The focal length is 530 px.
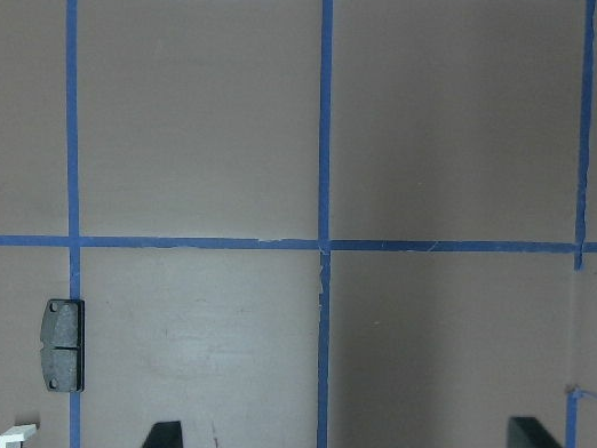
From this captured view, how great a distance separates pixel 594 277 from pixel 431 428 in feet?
0.694

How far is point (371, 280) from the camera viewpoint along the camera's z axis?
505 millimetres

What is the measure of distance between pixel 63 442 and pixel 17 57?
374 millimetres

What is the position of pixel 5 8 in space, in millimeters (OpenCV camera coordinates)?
(-277, -203, 506)

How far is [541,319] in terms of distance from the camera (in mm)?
503

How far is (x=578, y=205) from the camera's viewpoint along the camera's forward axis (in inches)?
19.69

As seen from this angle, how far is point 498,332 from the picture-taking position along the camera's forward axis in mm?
504

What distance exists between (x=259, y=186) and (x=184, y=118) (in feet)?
0.313

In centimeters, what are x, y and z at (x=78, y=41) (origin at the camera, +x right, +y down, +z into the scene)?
(-20.7, -17.2, 50.6)

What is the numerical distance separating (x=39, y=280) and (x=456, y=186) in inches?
16.12

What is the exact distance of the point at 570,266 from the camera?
502 millimetres

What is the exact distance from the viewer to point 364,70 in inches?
19.74

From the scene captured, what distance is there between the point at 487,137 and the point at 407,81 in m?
0.092

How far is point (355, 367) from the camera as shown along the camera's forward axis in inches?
19.96

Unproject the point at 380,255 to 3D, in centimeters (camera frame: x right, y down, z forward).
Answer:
(7.8, 3.0, 50.5)

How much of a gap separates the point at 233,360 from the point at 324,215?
0.165 m

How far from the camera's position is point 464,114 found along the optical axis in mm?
501

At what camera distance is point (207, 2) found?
503 millimetres
